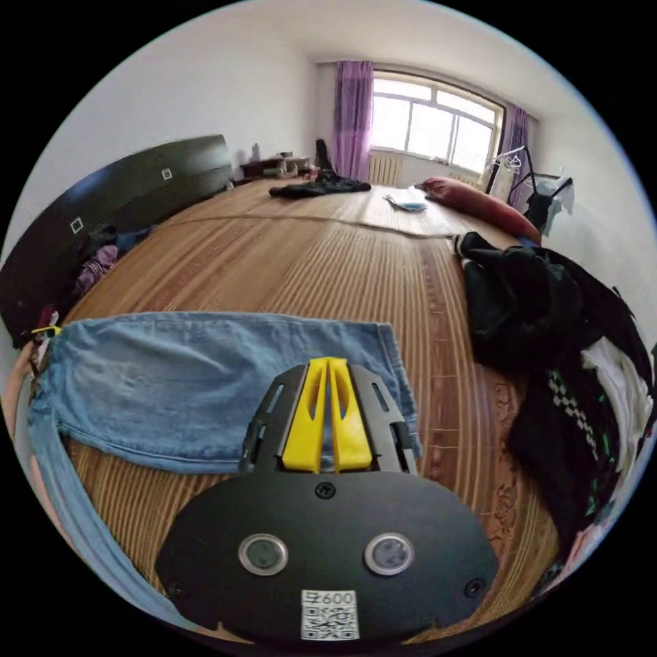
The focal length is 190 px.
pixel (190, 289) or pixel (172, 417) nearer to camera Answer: Pixel (172, 417)
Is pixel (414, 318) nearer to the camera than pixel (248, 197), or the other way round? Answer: Pixel (414, 318)
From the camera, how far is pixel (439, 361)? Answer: ~259 mm
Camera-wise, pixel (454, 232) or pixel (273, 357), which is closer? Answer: Pixel (273, 357)
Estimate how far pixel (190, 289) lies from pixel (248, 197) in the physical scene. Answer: ~952 mm
